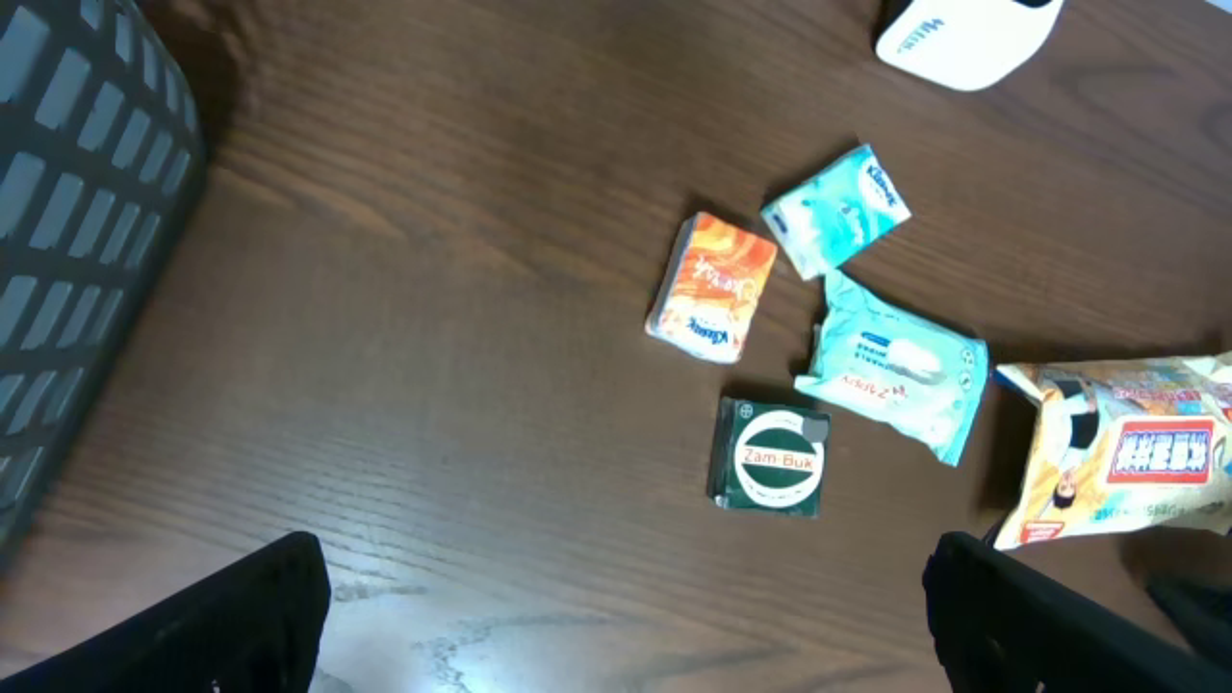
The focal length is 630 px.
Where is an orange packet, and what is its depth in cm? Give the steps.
Position in the image: (720, 262)
Endpoints: (688, 351), (734, 227)
Apparent span = √((734 - 688)² + (351 - 227)²) = 132 px
Actual span ≈ 7.5 cm
Depth = focal length · actual span / apparent span = 630 · 7.5 / 132 = 35.8 cm
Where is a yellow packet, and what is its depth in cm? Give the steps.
Position in the image: (1127, 462)
Endpoints: (1108, 362), (1118, 529)
Apparent span = √((1118 - 1108)² + (529 - 362)²) = 167 px
Actual span ≈ 10.7 cm
Depth = focal length · actual span / apparent span = 630 · 10.7 / 167 = 40.4 cm
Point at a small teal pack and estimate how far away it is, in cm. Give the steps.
Position in the image: (828, 220)
Endpoints: (784, 248), (889, 179)
Apparent span = √((889 - 784)² + (248 - 179)²) = 126 px
Actual span ≈ 7.6 cm
Depth = focal length · actual span / apparent span = 630 · 7.6 / 126 = 38.0 cm
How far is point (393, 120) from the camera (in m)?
0.342
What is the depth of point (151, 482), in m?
0.312
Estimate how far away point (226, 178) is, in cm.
32.3
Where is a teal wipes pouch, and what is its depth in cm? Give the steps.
Position in the image: (899, 368)
Endpoints: (817, 332), (976, 408)
Apparent span = √((976 - 817)² + (408 - 332)²) = 176 px
Actual span ≈ 11.2 cm
Depth = focal length · actual span / apparent span = 630 · 11.2 / 176 = 40.1 cm
